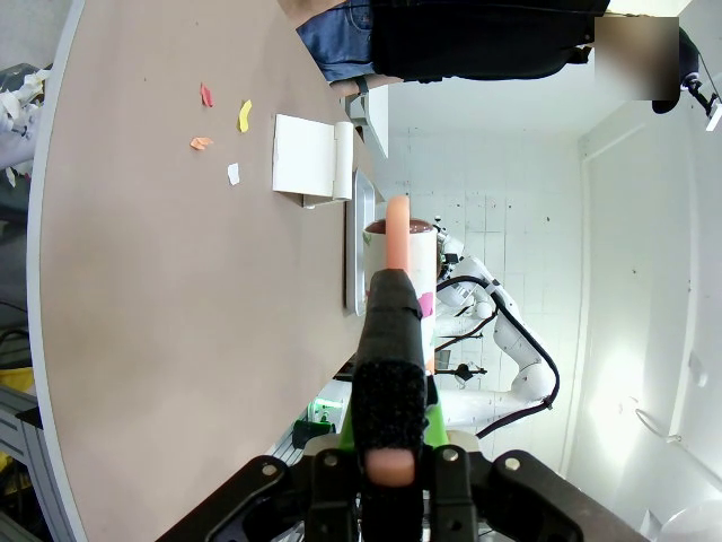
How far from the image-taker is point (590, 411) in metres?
3.165

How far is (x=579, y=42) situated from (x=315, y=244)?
27.30 inches

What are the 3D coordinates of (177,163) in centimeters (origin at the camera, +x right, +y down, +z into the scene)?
(-14.8, -9.1, 29.8)

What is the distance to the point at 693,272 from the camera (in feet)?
5.930

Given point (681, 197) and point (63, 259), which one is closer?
point (63, 259)

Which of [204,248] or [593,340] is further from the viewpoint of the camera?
[593,340]

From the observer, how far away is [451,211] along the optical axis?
408.7 cm

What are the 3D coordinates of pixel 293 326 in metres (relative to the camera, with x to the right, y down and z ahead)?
(-0.101, 0.074, 0.601)

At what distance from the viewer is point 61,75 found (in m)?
0.167

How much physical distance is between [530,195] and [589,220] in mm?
655

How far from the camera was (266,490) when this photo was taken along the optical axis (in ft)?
0.293

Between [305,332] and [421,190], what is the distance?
372.2 cm

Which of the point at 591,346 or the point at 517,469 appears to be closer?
the point at 517,469

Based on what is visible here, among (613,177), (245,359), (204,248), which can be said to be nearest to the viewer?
(204,248)

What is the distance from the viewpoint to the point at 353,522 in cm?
8.2

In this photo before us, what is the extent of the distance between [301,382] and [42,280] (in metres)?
0.502

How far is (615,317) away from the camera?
113.33 inches

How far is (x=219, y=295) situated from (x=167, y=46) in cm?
23.0

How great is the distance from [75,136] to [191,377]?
8.63 inches

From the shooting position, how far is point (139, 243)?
25.9cm

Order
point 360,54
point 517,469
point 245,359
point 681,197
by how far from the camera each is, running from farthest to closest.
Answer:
point 681,197, point 360,54, point 245,359, point 517,469

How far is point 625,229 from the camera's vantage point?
2.750 meters

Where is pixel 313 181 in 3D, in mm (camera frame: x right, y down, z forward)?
(-64, -125, 524)
